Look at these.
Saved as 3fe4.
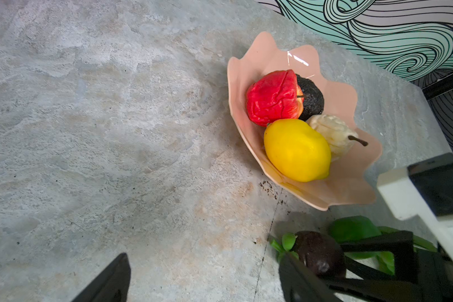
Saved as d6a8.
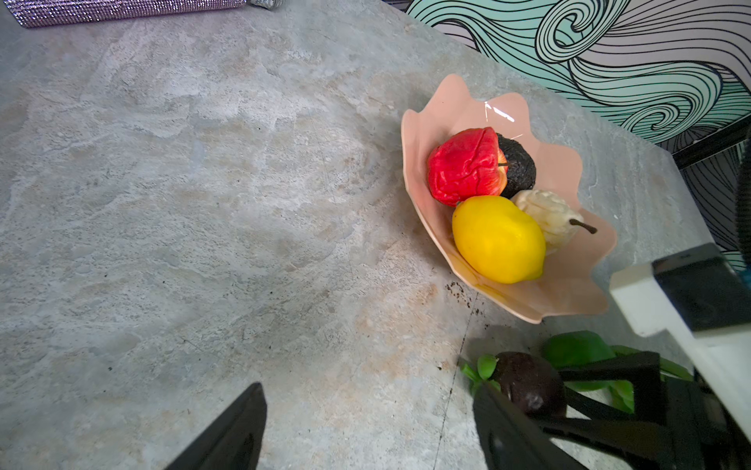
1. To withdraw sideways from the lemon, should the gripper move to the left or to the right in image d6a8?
left
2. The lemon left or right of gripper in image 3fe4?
right
